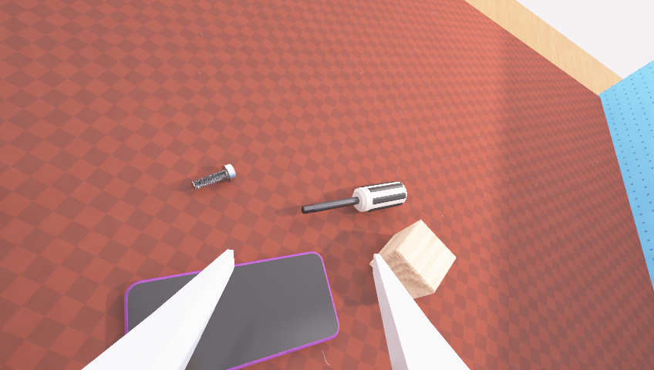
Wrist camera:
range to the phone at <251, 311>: 23 cm.
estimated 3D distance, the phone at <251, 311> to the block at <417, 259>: 14 cm.
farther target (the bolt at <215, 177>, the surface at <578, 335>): The surface at <578, 335>.
